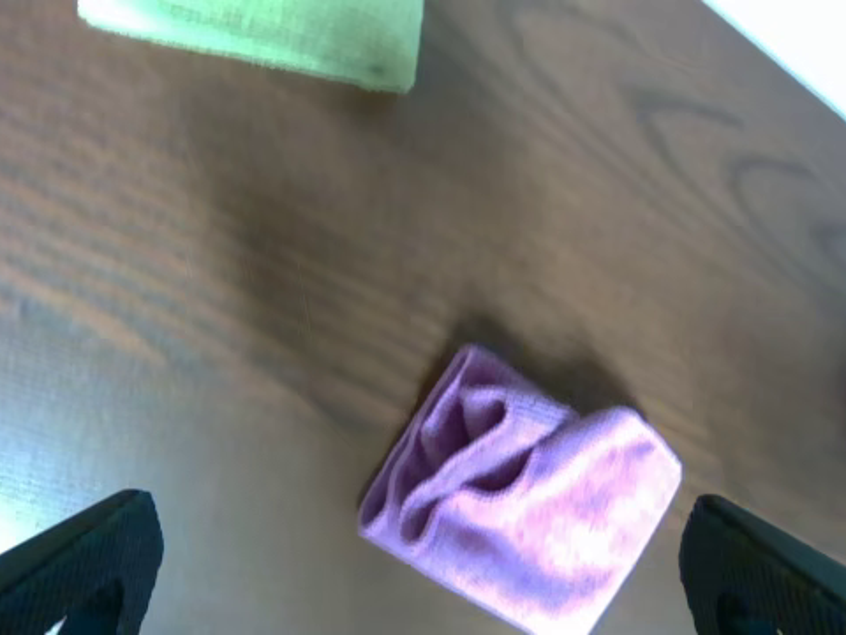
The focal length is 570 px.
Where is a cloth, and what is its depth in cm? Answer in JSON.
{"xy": [519, 496], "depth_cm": 25.3}
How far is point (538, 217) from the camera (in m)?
0.330
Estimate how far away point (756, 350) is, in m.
0.402
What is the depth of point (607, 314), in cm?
34.7
